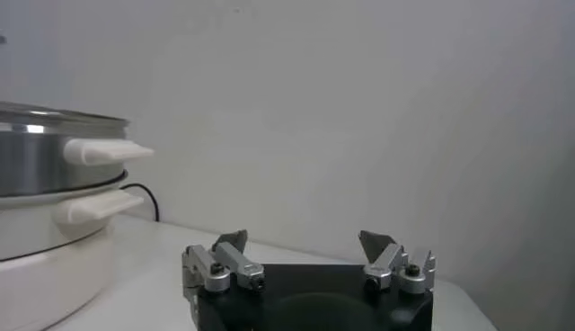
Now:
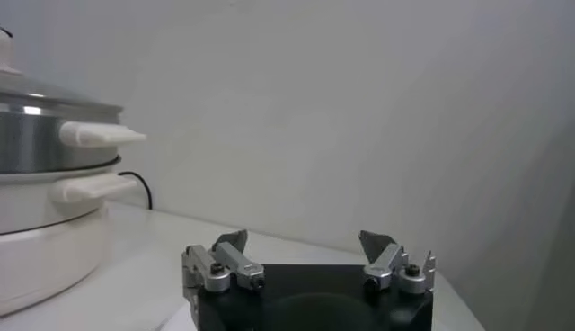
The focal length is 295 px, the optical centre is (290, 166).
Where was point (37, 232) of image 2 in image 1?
[40, 256]
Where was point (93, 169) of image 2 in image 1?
[99, 187]
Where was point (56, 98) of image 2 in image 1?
[59, 115]
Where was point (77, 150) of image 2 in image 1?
[82, 169]
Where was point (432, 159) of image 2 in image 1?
[446, 166]
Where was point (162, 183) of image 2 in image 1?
[168, 195]
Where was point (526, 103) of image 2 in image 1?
[544, 107]
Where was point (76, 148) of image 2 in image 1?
[81, 167]
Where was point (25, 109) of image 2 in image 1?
[28, 128]
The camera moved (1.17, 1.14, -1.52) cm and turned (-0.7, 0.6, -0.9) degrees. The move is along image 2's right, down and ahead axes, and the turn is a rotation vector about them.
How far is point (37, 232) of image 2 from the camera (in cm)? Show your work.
Match in image 1: (40, 256)
Lens distortion: small
With the camera's turn undone = (40, 256) rotated by (0.7, -0.6, 0.9) degrees = (34, 249)
Parallax in y = 249 - 232 = 17 px
Pixels from centre = 249 - 166 = 83 px
Depth = (focal length · move down - pixels from centre · move ahead) / parallax = (295 · 1.14 - 83 · (-1.52)) / 17 = (336.3 - (-126.16)) / 17 = 462.46 / 17 = 27.2 cm
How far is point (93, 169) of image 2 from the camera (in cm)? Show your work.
Match in image 1: (99, 187)
Lens distortion: small
With the camera's turn undone = (99, 187) rotated by (0.7, -0.6, 0.9) degrees = (94, 180)
Parallax in y = 180 - 169 = 11 px
Pixels from centre = 180 - 166 = 14 px
Depth = (focal length · move down - pixels from centre · move ahead) / parallax = (295 · 1.14 - 14 · (-1.52)) / 11 = (336.3 - (-21.28)) / 11 = 357.58 / 11 = 32.5 cm
